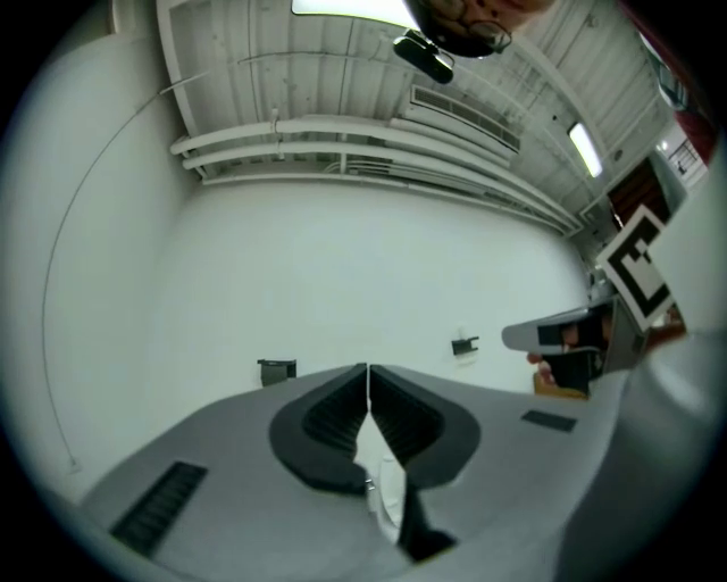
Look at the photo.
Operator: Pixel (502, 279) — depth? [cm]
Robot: ~141.8 cm
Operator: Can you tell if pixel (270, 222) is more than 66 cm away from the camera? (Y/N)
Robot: Y
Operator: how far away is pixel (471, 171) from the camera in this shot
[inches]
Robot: ~54.0 in
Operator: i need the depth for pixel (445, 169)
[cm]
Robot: ~132.8 cm
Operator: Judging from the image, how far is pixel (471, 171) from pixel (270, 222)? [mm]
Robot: ~1932 mm
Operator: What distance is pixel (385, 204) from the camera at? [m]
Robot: ~1.420 m
